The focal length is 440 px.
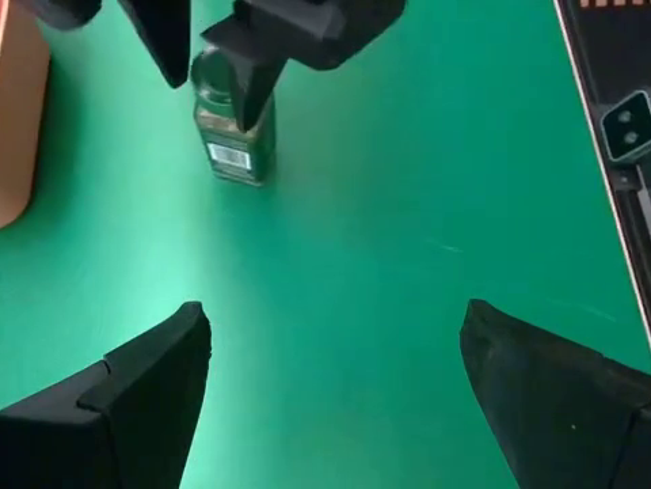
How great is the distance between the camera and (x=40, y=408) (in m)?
0.056

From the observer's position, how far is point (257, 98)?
216mm

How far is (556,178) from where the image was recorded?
14.60 inches

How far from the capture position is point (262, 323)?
311mm

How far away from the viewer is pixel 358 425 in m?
0.297

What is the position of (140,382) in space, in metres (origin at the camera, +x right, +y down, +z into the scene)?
(-0.029, 0.021, 0.066)

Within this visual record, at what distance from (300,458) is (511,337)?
9.45 inches

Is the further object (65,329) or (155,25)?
(65,329)

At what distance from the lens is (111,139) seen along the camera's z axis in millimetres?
344

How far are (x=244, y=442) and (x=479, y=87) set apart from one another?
343 mm

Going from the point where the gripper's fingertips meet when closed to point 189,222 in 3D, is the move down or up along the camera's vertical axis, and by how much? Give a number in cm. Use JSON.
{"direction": "up", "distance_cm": 3.7}

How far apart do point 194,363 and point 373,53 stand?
1.199 feet

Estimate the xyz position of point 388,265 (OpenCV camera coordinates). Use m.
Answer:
(0.047, 0.016, 0.334)

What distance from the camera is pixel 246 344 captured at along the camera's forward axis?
30.5cm

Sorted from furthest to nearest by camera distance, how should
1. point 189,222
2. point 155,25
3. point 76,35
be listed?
point 76,35 > point 189,222 > point 155,25

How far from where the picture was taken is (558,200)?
365 mm

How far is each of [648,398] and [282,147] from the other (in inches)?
12.58

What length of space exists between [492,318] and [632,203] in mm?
346

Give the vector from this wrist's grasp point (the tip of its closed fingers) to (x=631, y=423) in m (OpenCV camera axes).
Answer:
(0.039, 0.004, -0.049)

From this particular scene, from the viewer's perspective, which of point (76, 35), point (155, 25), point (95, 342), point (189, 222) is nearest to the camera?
point (155, 25)

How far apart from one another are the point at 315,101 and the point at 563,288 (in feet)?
0.802

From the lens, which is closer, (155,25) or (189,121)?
(155,25)

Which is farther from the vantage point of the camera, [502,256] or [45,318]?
[502,256]

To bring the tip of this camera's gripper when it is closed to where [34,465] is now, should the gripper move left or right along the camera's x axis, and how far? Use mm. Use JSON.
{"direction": "left", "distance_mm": 32}

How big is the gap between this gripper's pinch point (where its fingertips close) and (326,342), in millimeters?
208

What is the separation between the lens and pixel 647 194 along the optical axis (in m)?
0.367

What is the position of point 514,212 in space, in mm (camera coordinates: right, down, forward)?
(149, -25, 358)
